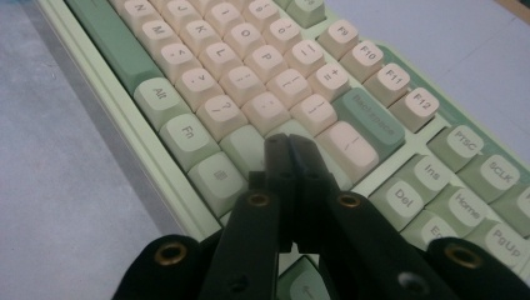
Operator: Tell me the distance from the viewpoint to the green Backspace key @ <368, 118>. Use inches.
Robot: 5.1 in
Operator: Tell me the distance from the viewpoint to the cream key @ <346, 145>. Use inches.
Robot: 4.8 in
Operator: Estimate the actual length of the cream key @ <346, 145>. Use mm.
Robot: 25 mm
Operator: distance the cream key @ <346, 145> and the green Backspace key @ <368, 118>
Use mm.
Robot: 19 mm
